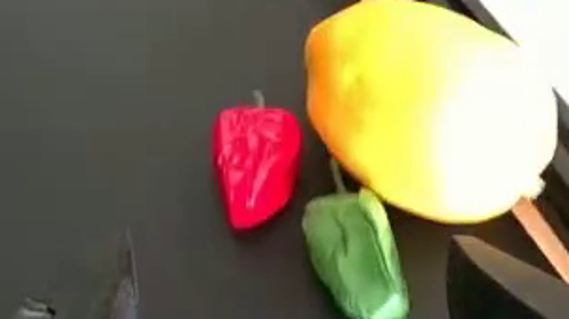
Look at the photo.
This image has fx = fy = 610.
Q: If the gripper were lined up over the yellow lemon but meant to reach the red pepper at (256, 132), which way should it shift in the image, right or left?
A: left
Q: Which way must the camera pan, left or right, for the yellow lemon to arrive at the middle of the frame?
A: right
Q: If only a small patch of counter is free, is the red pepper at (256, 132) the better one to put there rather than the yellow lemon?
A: yes
